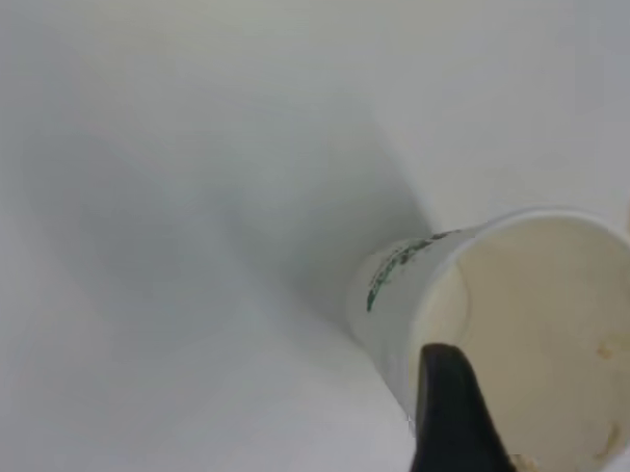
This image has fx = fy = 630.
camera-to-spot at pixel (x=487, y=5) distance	32 centimeters
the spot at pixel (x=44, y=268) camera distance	28 centimeters
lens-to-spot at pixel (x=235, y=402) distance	30 centimeters
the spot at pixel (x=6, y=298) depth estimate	28 centimeters
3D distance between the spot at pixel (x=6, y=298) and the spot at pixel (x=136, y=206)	7 centimeters
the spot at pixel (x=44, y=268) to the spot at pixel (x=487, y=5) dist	24 centimeters
